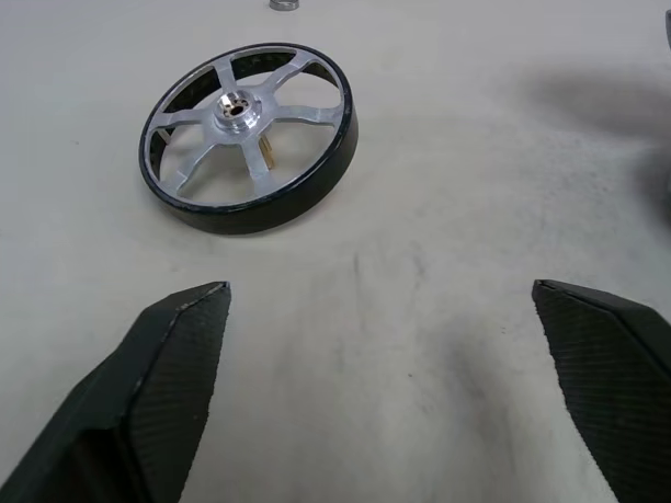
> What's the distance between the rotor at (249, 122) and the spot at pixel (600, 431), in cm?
14 cm.
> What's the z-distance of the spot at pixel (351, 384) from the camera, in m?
0.12 m.
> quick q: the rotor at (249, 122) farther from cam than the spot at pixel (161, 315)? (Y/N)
Y.
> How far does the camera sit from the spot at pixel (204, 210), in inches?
6 in.
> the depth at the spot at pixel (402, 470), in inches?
4 in.
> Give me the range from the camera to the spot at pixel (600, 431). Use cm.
7 cm.
